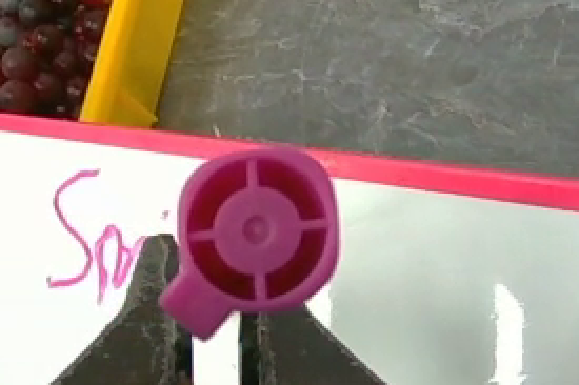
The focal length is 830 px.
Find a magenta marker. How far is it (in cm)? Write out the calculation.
Location: (257, 224)
Edges: (215, 158), (270, 311)
Span in pixels = sqrt((270 - 215)^2 + (311 - 158)^2) = 163 px
True span ≈ 1.9 cm
Distance from the camera = focal length * true span / span in pixels = 830 * 1.9 / 163 = 9.7 cm
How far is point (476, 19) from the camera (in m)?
0.41
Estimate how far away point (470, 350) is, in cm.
17.1
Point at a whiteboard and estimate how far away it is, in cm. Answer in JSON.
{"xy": [504, 295], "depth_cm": 16.6}
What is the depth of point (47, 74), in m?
0.49
